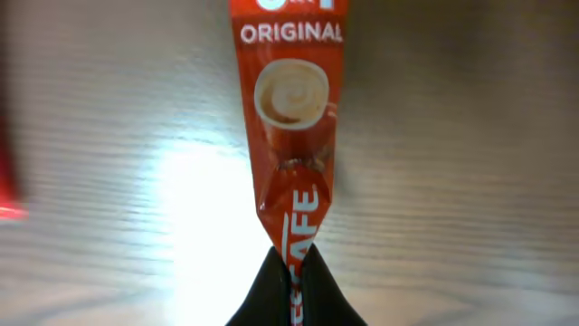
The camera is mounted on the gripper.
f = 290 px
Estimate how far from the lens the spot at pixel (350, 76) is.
13.1 centimetres

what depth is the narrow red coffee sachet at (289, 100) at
7.0 centimetres

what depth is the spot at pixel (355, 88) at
13.3 centimetres

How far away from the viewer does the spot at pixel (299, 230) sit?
7.5 centimetres

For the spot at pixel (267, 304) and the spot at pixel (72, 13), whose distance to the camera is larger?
the spot at pixel (72, 13)

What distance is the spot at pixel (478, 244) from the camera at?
16.4 centimetres

